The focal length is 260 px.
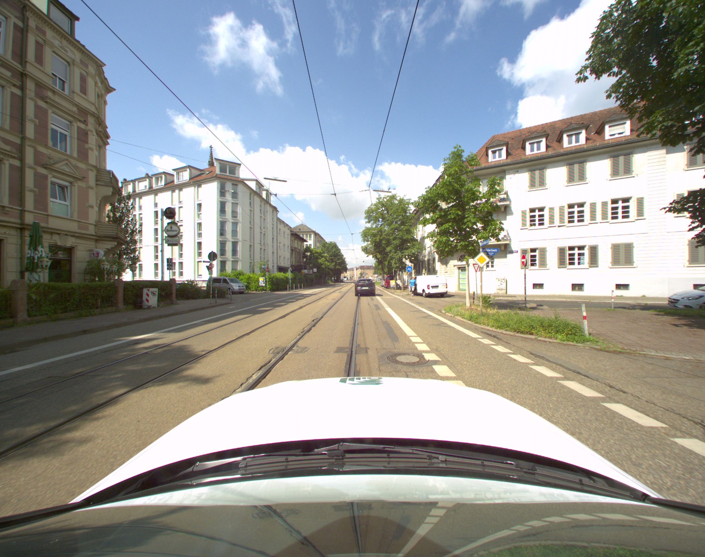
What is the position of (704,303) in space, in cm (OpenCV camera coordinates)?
(1240, 92, 942)

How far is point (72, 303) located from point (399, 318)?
12803 mm

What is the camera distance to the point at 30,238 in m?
13.6

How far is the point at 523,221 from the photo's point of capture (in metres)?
22.1

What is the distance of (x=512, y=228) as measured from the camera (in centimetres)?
2253

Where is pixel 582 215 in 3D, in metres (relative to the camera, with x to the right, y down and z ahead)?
(20.69, -5.56, 24.26)

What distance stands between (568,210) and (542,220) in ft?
5.87

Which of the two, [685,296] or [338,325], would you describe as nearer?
[338,325]

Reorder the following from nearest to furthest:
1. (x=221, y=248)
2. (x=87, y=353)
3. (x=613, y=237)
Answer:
(x=87, y=353) → (x=613, y=237) → (x=221, y=248)

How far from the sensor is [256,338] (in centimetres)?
686

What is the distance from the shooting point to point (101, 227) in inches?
677

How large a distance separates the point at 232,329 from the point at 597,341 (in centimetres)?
971

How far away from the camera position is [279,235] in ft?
182

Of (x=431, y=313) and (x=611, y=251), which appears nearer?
(x=431, y=313)

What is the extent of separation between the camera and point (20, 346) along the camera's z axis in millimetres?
6610

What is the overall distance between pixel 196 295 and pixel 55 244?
8.16m

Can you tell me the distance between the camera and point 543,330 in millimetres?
7148

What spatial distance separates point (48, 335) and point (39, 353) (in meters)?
2.26

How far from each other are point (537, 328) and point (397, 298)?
493 inches

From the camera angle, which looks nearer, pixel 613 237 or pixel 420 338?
pixel 420 338

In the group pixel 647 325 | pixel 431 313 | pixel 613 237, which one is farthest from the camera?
pixel 613 237

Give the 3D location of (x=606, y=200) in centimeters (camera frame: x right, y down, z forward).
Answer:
(1858, -565, 1969)

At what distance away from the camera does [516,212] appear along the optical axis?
2238cm
